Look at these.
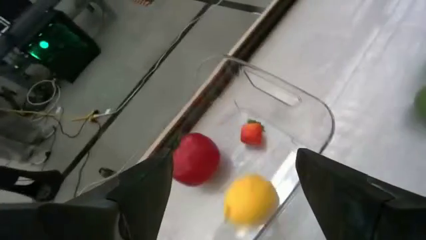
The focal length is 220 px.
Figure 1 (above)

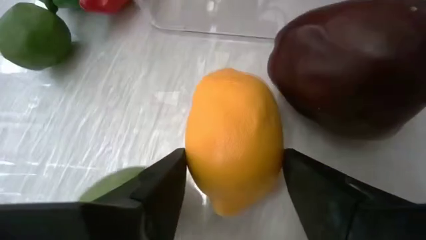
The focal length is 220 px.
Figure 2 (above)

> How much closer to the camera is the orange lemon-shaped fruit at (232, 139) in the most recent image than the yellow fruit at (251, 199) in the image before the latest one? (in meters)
0.156 m.
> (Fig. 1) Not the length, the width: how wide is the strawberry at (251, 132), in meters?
0.033 m.
